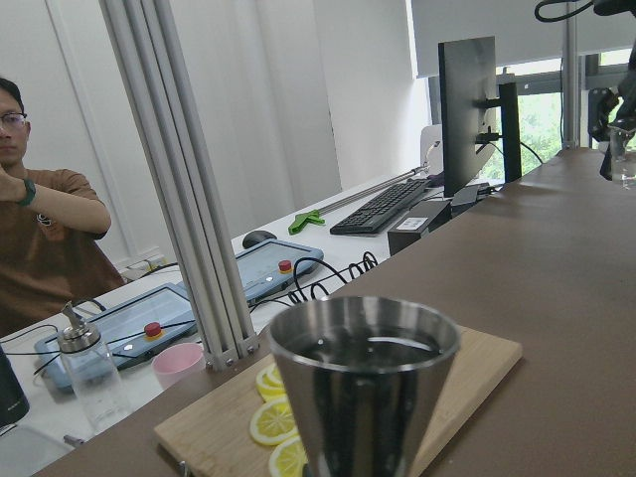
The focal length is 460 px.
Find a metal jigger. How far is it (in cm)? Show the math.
Pixel: (363, 412)
Opposite edges: (285, 387), (441, 387)
Apparent size = 441 - 285 = 156 px
Physical size ≈ 3.9 cm
Depth = focal length · physical size / apparent size = 460 · 3.9 / 156 = 11.5 cm
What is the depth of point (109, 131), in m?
2.329
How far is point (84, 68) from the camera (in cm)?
221.9
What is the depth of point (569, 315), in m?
0.571
